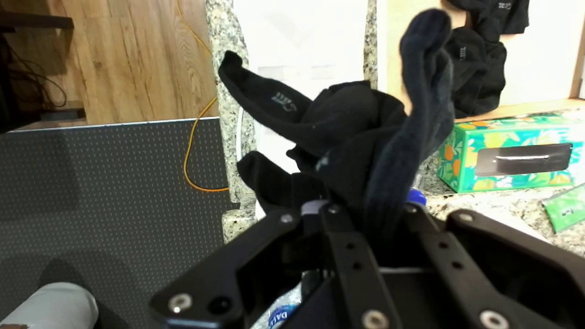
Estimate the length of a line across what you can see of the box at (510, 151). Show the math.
Actual span ≈ 13.0 cm
Edges: (508, 118), (513, 188)
Span in the image = √((513 − 508)² + (188 − 118)²) = 70 px
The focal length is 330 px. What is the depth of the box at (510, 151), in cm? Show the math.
Distance = focal length × actual span ÷ span in the image = 330 × 13.0 ÷ 70 = 61.3 cm
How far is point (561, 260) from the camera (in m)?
0.098
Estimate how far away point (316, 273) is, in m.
0.127
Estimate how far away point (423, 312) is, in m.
0.082
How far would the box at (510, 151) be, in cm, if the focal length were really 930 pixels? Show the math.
Distance = focal length × actual span ÷ span in the image = 930 × 13.0 ÷ 70 = 172.7 cm
